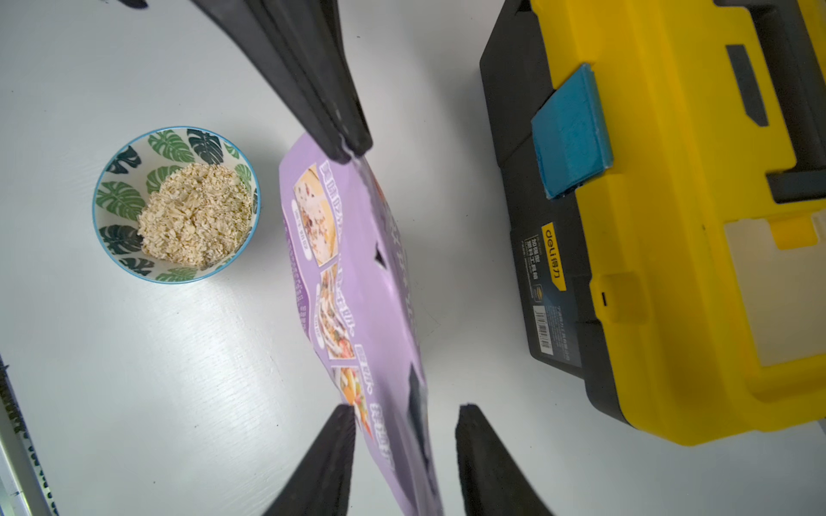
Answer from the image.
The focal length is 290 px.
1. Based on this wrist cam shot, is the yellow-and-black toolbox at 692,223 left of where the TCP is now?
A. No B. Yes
A.
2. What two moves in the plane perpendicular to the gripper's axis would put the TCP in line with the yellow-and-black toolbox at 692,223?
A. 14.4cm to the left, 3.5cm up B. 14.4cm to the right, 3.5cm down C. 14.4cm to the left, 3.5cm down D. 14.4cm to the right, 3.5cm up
D.
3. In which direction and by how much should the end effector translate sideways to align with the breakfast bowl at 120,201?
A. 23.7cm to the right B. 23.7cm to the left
B.
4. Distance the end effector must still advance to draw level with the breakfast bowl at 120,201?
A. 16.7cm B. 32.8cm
A.
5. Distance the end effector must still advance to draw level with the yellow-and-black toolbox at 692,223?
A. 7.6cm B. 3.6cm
A.
